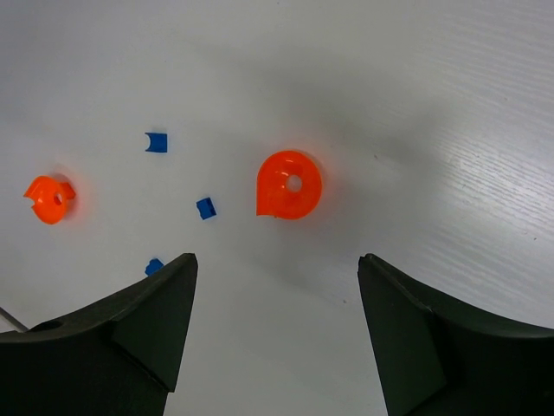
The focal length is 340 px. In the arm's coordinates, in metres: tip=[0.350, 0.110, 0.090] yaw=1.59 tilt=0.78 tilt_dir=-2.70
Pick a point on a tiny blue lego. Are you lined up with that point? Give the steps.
Tiny blue lego: at (204, 205)
Going straight down, the gripper lands at: (332, 219)
Offset right in the image ≈ -0.104 m
Offset up in the image ≈ 0.006 m
Image right, in the arm's axes = (cos(yaw), sin(yaw)) = (cos(1.59), sin(1.59)) = (-0.019, 1.000)
Image up, in the arm's axes = (-sin(yaw), cos(yaw)) = (-1.000, -0.019)
Move = offset right * image right + offset up * image up = -0.104 * (-0.019, 1.000) + 0.006 * (-1.000, -0.019) = (-0.004, -0.104) m
Target = tip + move = (0.350, 0.110) + (-0.004, -0.104) = (0.346, 0.006) m
Length of the move = sqrt((-0.004)^2 + (-0.104)^2) = 0.104 m
Lined up (within 0.02 m)? 0.104 >= 0.02, so no
